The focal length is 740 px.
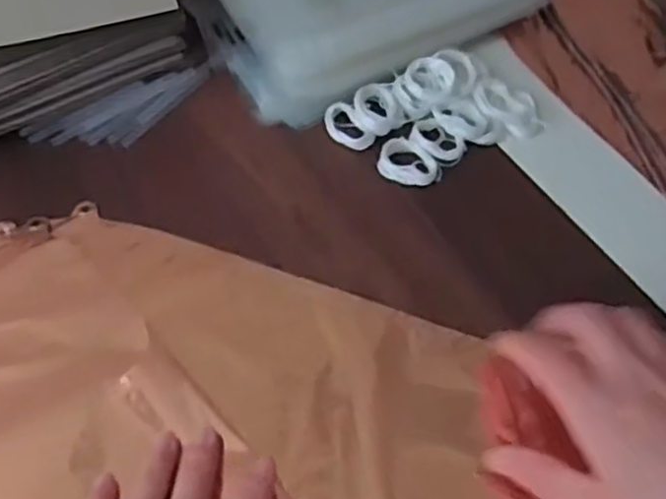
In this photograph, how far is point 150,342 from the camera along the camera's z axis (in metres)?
0.389

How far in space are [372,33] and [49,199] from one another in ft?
0.760

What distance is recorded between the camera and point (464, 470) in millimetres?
354

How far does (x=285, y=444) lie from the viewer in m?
0.363

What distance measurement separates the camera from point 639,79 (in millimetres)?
495

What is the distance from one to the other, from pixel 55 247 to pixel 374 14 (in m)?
0.254

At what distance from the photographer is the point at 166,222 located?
432mm

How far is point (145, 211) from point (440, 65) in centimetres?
21.2

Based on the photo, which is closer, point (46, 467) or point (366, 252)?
point (46, 467)

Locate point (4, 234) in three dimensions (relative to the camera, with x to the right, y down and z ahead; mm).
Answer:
(-188, -9, 425)

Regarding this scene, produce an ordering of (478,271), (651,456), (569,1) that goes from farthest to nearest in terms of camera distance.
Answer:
(569,1)
(478,271)
(651,456)

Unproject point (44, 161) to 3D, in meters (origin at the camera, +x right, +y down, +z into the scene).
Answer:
(-0.180, -0.055, 0.458)

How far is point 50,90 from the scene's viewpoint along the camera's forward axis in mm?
462

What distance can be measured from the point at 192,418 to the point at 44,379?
3.09 inches

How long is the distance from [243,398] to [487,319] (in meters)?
0.131

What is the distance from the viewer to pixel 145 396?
0.373 metres

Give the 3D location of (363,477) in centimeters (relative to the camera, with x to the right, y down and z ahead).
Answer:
(1.4, 10.5, 35.5)

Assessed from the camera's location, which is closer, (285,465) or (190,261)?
(285,465)

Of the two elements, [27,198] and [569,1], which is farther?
[569,1]

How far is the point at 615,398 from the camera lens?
30.8 centimetres

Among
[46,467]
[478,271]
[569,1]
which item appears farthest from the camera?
[569,1]

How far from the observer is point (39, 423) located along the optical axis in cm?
36.5

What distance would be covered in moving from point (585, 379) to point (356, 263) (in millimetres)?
146
